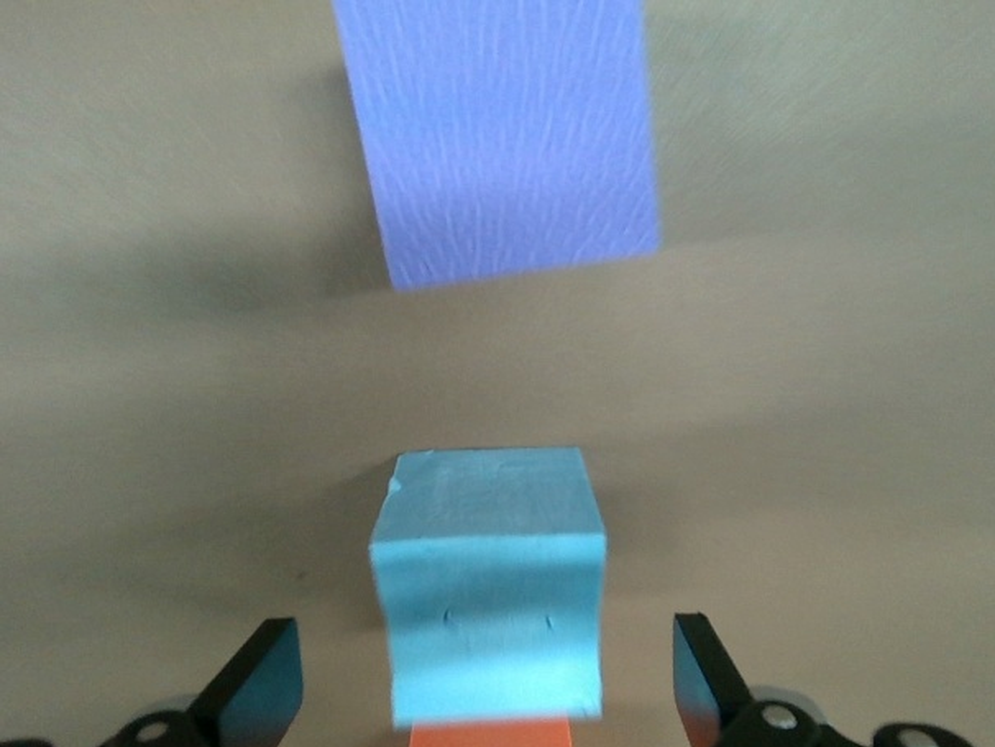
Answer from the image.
Where in the image can you see a blue block? <490, 582>
Do you see a purple block anywhere? Reply YES or NO. YES
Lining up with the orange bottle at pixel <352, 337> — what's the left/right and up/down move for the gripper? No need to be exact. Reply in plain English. I can't see the orange bottle here.
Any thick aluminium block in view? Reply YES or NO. NO
